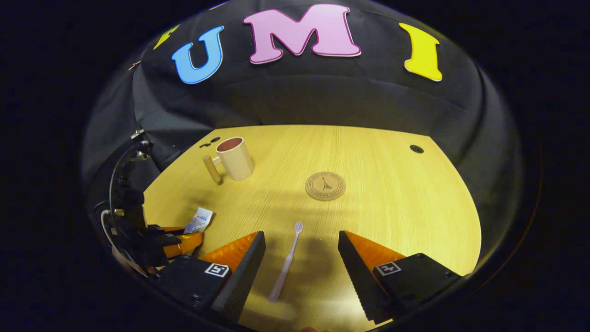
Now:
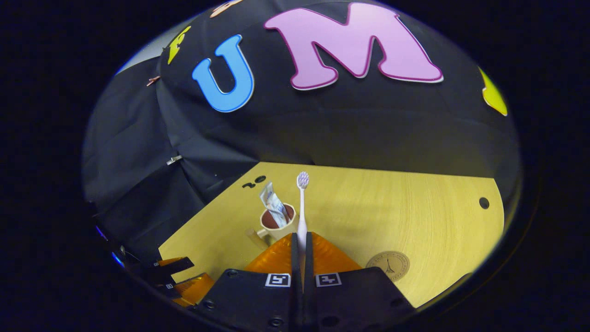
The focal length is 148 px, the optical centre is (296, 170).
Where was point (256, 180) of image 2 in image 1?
[211, 141]
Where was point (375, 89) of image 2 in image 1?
[308, 62]
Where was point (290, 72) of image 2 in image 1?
[250, 52]
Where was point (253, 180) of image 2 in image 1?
[209, 141]
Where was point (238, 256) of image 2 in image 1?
[197, 194]
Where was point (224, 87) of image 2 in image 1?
[196, 64]
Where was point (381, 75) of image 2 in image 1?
[312, 53]
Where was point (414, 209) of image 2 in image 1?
[343, 147]
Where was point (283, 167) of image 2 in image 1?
[234, 129]
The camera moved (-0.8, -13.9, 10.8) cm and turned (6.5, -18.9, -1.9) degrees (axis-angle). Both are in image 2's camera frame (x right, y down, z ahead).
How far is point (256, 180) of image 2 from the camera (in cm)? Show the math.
Same point in image 1: (211, 141)
Lens distortion: too large to triangulate
Depth ≈ 60.7 cm
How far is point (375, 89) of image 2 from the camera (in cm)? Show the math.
Same point in image 1: (308, 62)
Lens distortion: too large to triangulate
Depth ≈ 25.2 cm
